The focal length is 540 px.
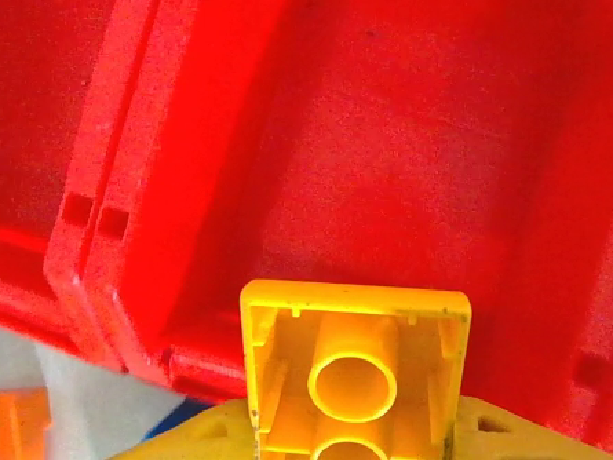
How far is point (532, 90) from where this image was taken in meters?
0.184

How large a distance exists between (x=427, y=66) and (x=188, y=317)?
11.9 cm

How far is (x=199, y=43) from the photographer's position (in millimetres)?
132

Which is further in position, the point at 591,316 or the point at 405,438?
the point at 591,316

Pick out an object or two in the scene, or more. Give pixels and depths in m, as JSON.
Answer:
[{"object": "yellow brick", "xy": [354, 353], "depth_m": 0.071}]

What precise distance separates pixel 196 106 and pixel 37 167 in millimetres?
107

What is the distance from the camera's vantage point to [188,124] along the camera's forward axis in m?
0.141

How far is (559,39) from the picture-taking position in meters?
0.180

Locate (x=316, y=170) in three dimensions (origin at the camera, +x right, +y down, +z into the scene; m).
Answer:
(0.004, -0.022, 0.197)

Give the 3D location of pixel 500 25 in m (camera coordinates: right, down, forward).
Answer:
(0.068, -0.072, 0.185)

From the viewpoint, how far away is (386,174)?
0.635ft

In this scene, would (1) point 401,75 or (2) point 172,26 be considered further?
(1) point 401,75

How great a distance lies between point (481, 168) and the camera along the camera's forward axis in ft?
0.618

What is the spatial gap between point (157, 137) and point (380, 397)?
0.268 feet

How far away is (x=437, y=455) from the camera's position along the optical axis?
0.075 meters

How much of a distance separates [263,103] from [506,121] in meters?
0.086

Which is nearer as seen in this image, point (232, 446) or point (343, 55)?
point (232, 446)

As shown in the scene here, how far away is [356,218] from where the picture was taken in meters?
0.196
